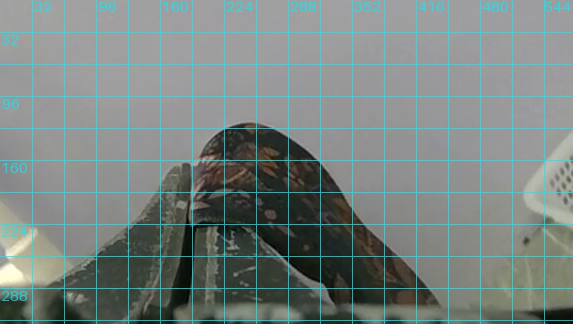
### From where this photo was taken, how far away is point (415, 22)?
72.9 cm.

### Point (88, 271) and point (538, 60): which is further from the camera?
Point (538, 60).

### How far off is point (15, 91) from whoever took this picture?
55.0 cm.

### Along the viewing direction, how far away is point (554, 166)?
79.8 cm.

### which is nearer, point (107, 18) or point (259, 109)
Point (107, 18).

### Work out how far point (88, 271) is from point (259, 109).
58.5 cm.

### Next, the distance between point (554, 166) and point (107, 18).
56.1 cm.

